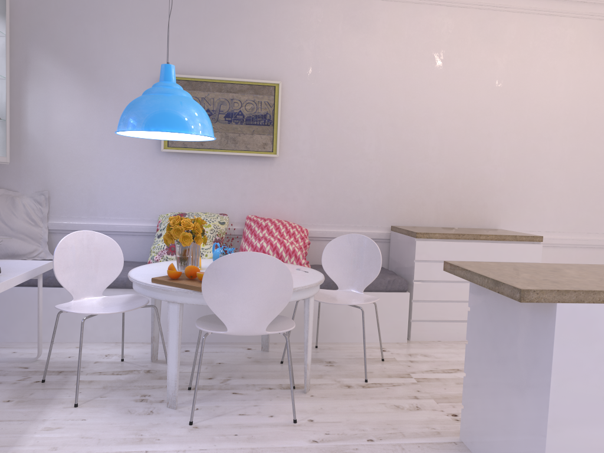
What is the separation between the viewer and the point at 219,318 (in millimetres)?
2503

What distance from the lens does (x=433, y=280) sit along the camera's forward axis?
405 cm

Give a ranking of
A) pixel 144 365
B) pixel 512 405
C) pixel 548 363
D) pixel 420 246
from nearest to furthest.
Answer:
1. pixel 548 363
2. pixel 512 405
3. pixel 144 365
4. pixel 420 246

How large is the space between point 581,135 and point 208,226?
11.5ft

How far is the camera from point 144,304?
2989 mm

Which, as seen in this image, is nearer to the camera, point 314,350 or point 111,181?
point 314,350

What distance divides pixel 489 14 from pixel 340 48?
4.53ft

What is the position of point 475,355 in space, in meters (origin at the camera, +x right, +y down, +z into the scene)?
(0.77, 0.58, 2.34)

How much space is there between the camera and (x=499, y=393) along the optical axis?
2115mm

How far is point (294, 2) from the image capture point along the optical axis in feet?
14.4

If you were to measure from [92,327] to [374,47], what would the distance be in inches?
126

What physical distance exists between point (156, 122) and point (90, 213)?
1905 millimetres

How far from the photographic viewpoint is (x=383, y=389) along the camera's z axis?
119 inches

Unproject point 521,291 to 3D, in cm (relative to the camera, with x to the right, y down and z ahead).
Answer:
(73, 22, 174)

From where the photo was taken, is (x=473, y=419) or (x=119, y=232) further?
(x=119, y=232)

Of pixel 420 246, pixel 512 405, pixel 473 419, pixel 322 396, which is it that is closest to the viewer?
pixel 512 405

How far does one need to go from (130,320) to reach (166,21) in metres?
2.42

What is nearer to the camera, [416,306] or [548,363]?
[548,363]

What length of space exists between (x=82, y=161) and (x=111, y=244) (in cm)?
142

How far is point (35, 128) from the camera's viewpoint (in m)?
4.22

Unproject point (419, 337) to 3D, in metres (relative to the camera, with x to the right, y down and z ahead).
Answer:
(0.91, 0.86, 4.05)

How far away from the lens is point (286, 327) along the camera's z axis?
2643mm

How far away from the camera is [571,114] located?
4803mm
